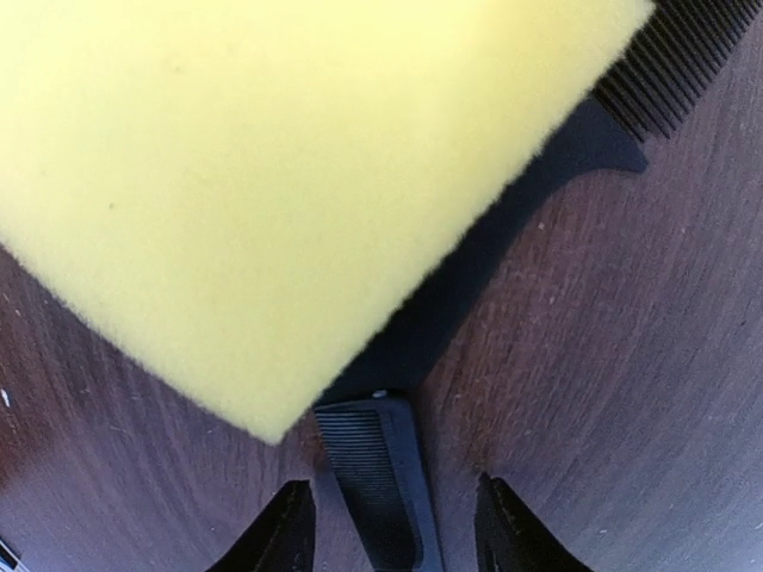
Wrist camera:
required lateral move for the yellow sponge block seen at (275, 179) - Left
